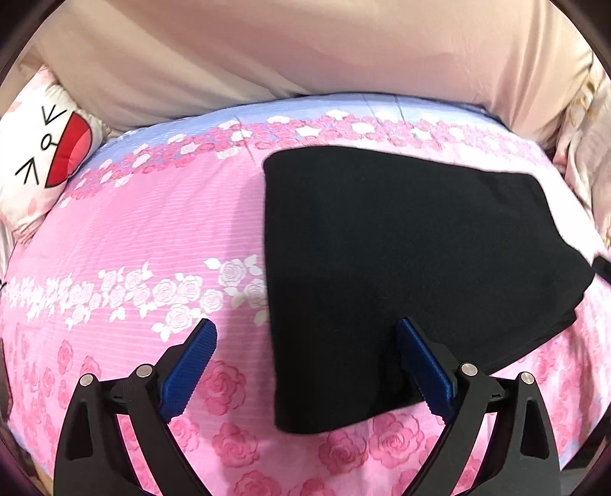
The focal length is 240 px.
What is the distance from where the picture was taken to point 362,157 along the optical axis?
21.0 centimetres

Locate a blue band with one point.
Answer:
(343, 111)

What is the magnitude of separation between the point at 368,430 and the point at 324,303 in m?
0.09

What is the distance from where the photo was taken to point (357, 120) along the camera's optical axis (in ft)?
1.15

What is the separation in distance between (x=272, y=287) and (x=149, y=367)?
90 millimetres

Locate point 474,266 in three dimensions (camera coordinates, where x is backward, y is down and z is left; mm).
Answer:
(-149, 8, -129)

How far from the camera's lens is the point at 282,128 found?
33.8 centimetres

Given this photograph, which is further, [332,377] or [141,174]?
[141,174]

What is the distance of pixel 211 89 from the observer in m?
0.35

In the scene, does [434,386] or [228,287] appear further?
[228,287]

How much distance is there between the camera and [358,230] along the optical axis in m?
0.16

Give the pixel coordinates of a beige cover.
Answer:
(305, 50)

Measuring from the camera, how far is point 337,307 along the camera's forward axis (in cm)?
13.4

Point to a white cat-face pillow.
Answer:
[41, 163]

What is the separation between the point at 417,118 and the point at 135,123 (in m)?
0.62

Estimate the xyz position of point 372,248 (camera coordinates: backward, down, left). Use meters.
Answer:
(-0.156, -0.005, -0.044)

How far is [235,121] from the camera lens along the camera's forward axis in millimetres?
367

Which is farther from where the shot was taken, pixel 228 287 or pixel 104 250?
pixel 104 250

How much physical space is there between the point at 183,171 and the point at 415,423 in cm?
37.1

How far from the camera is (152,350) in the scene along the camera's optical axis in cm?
14.8

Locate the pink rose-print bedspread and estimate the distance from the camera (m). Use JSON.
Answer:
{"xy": [152, 237], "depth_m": 0.214}

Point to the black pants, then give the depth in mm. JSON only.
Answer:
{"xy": [401, 267], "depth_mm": 149}
